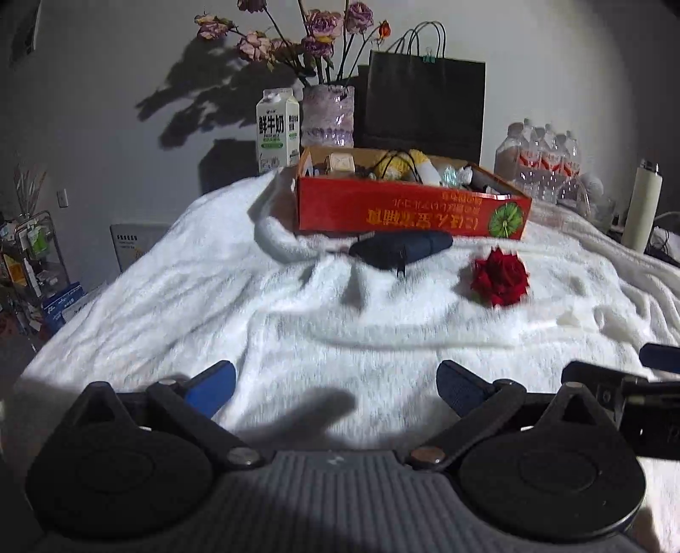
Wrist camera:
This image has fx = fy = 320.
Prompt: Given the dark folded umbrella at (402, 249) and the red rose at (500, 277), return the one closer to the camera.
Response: red rose

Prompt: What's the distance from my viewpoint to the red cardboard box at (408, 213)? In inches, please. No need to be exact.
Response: 15

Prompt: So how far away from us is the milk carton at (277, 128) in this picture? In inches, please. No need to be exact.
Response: 23

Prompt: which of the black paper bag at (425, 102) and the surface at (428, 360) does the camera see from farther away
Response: black paper bag at (425, 102)

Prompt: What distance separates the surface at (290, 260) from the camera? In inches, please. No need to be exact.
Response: 13

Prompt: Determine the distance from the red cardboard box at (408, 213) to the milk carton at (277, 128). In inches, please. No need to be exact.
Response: 15

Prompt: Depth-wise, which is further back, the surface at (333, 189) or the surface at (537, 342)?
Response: surface at (333, 189)

